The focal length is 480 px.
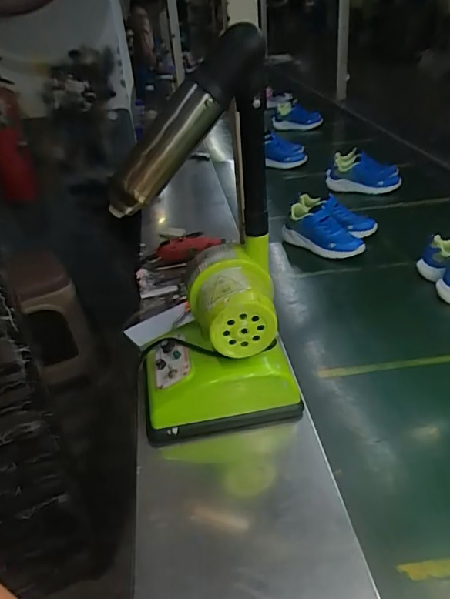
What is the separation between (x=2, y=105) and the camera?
149.1cm

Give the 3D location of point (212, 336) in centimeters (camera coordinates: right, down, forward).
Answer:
(-1.8, 5.1, 66.5)

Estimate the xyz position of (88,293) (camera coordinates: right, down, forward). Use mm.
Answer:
(-628, -27, 2208)

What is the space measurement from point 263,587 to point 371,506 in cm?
18.6

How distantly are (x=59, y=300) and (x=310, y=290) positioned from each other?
0.972 metres

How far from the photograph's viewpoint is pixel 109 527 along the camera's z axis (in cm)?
128.9

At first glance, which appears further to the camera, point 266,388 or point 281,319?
point 281,319

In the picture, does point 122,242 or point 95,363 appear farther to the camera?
point 122,242

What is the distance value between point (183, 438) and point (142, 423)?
9.2cm

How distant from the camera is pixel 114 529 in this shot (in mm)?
1290

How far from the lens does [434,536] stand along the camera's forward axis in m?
0.592

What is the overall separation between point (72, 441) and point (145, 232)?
29.24 inches

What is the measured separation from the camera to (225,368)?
70.2 centimetres

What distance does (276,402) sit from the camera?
0.711 meters

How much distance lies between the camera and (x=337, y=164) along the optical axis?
57.94 inches

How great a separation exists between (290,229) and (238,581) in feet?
2.788

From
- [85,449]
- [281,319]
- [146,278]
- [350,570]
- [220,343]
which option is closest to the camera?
[350,570]

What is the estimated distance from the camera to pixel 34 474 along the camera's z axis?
1.153 metres

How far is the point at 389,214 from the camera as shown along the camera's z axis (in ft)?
4.273

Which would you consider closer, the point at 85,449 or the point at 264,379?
the point at 264,379

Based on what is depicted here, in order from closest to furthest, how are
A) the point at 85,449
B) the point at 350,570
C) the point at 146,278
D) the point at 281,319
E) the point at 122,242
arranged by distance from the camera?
the point at 350,570 < the point at 281,319 < the point at 146,278 < the point at 85,449 < the point at 122,242

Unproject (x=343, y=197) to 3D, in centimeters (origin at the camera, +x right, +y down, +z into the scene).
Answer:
(35.1, -30.3, 141.7)

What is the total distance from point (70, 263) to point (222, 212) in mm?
931
